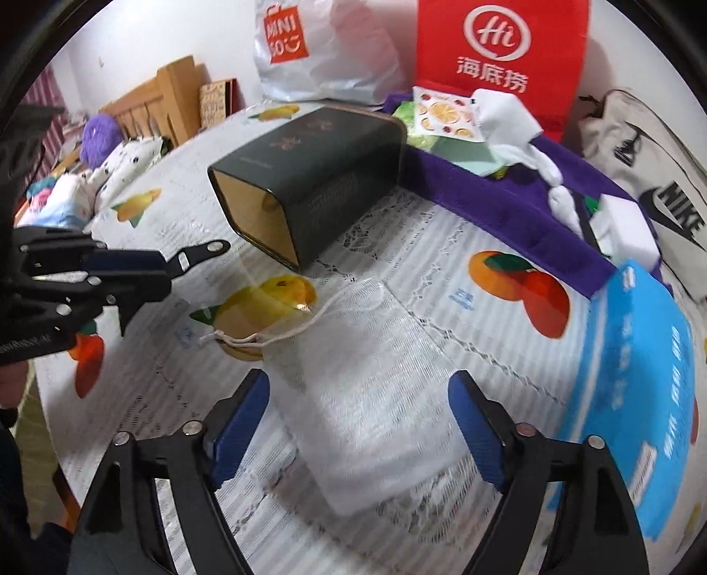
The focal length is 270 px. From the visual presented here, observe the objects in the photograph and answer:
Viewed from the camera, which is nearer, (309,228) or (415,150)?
(309,228)

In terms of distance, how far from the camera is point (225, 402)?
0.277 ft

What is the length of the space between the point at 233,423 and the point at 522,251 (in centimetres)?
20.5

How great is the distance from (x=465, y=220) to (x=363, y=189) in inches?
3.30

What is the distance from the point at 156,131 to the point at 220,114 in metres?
0.543

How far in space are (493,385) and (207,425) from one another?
5.25 inches

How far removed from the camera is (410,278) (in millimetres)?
164

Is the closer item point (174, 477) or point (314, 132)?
point (174, 477)

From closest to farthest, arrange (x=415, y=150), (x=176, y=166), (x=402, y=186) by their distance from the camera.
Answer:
1. (x=415, y=150)
2. (x=402, y=186)
3. (x=176, y=166)

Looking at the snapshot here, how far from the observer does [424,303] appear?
0.508 ft

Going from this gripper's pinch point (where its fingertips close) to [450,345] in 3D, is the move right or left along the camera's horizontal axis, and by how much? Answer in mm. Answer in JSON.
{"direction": "right", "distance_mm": 49}

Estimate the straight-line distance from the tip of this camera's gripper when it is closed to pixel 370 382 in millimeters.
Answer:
6

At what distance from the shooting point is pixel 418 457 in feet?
0.359

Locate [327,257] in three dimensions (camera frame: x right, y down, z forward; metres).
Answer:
(-0.020, -0.028, 0.173)

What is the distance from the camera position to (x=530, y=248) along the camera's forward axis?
16.8 centimetres

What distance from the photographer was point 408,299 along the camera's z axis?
0.156 metres

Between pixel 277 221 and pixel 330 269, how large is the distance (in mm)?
48

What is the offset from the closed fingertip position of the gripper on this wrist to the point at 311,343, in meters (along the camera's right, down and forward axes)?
(-0.027, -0.014, 0.012)

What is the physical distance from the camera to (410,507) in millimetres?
96

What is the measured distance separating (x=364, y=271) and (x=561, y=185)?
20.4 cm

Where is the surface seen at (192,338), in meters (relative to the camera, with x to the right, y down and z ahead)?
(-0.100, 0.023, 0.140)

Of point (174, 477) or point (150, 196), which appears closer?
point (174, 477)

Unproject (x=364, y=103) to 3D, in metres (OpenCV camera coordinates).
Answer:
(0.007, -0.293, 0.327)

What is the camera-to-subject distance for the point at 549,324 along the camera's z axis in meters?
0.146

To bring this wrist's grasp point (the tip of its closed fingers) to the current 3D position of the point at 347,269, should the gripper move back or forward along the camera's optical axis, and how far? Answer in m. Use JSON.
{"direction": "forward", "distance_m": 0.039}

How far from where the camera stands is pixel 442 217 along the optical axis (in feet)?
0.633

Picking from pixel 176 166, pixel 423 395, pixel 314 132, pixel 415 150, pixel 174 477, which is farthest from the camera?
pixel 176 166
